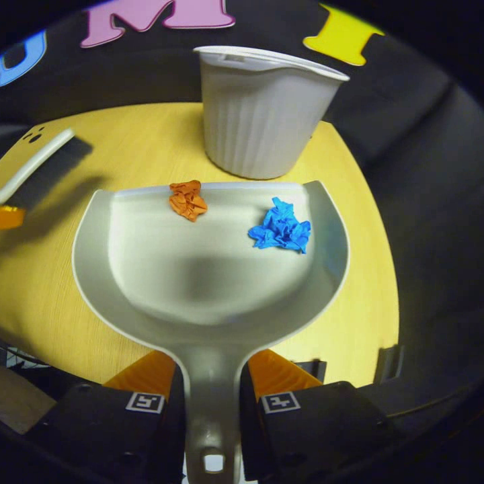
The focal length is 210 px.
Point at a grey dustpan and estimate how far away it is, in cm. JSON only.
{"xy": [210, 282], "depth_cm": 16.5}
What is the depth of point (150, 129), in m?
0.403
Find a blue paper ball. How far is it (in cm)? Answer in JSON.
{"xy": [280, 227], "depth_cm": 17.0}
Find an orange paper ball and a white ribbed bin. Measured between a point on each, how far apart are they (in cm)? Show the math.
Orange paper ball: pixel (186, 199), depth ~ 18.0 cm
White ribbed bin: pixel (261, 111), depth ~ 19.9 cm
Offset across the image ~ 15.5 cm
Depth offset = 19.9 - 18.0 = 1.9 cm
Distance = sqrt(offset across the image**2 + depth offset**2) = sqrt(15.5**2 + 1.9**2) = 15.6 cm
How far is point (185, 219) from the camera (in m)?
0.185
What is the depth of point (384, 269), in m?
0.252
